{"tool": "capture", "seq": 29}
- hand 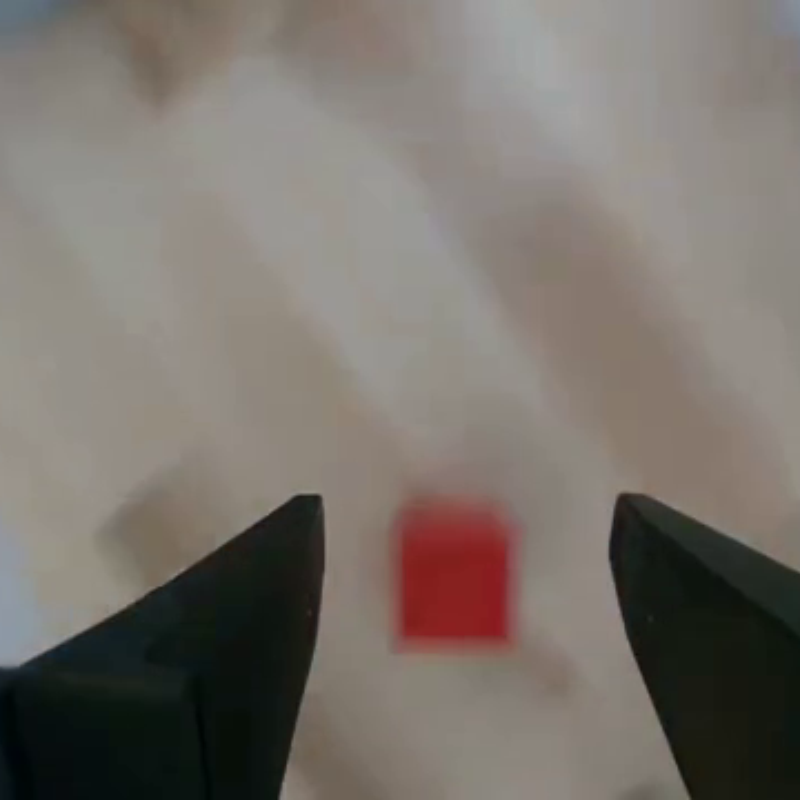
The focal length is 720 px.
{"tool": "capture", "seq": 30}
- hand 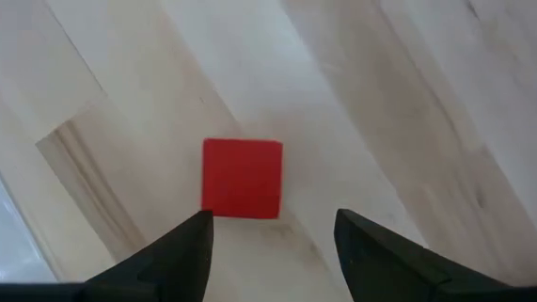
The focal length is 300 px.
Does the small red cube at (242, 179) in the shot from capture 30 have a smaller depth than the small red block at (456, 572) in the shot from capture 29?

yep

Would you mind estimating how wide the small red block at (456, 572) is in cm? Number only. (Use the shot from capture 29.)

2.9

